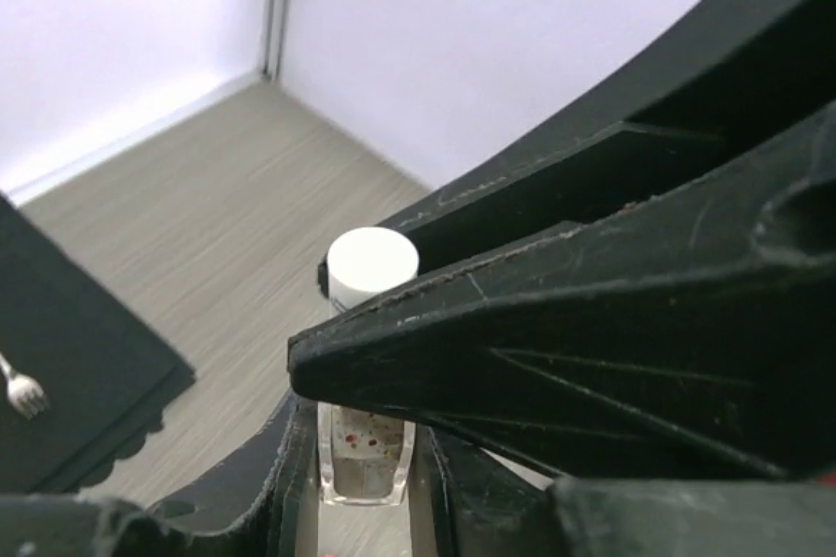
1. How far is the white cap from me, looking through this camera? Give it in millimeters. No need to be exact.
The range from the camera to the white cap is 98 millimetres.
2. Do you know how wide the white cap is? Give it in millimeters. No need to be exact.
To grasp the white cap, the gripper must open about 16 millimetres.
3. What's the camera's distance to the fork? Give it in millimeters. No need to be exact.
Looking through the camera, the fork is about 547 millimetres away.
